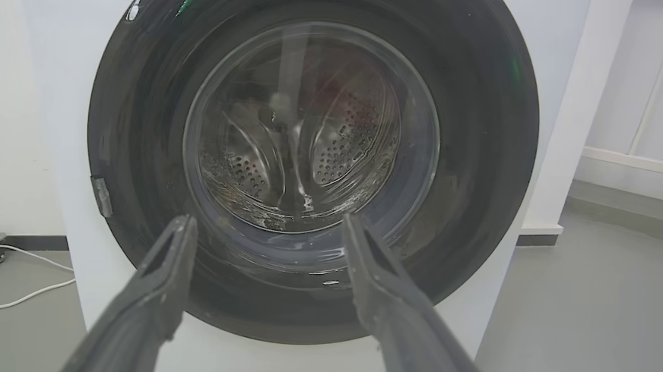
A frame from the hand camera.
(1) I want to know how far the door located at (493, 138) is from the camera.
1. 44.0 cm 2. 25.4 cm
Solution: 1
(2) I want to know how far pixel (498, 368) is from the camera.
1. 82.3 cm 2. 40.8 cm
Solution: 1
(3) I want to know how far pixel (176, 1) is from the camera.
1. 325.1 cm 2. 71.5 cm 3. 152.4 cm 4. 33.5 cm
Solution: 4
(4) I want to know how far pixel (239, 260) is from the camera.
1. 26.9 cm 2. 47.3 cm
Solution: 2
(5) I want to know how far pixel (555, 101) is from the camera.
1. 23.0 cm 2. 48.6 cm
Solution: 2
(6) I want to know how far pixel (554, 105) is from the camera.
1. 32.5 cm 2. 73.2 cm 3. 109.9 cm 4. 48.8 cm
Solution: 4
